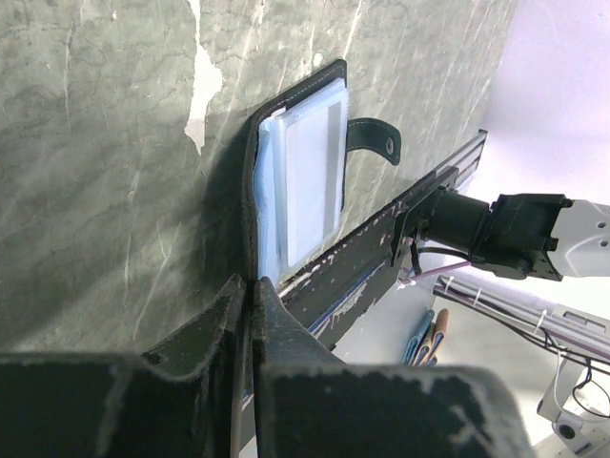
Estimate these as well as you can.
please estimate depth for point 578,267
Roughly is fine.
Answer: 0.40 m
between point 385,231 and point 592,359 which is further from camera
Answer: point 592,359
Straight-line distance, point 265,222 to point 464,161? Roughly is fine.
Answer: 0.52 m
